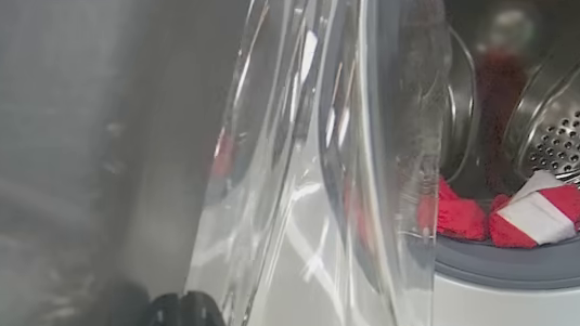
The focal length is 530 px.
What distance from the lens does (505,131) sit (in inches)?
33.33

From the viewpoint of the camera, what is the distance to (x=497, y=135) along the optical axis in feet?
2.798

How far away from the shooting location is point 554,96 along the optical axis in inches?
31.88

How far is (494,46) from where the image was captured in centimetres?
82.4

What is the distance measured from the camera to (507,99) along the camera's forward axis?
0.835 metres

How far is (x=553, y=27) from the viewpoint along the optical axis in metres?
0.787

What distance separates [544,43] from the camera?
799 millimetres

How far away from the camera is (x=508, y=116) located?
0.839 m
